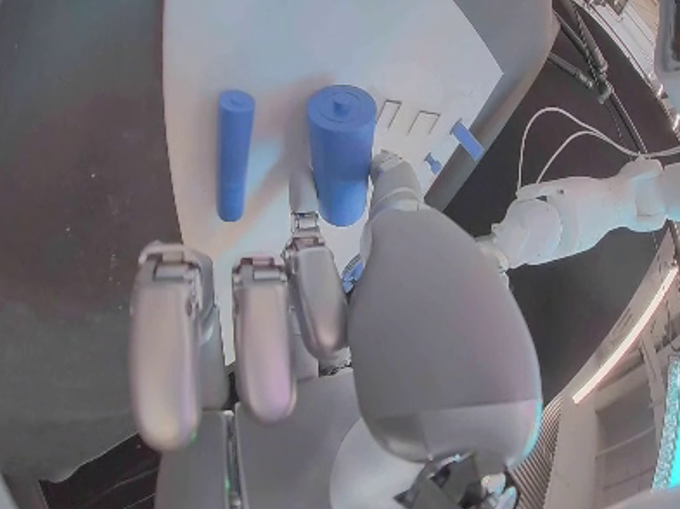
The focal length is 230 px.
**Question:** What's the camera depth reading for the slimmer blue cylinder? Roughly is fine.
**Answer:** about 3 in

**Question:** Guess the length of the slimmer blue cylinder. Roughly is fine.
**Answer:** about 2 in

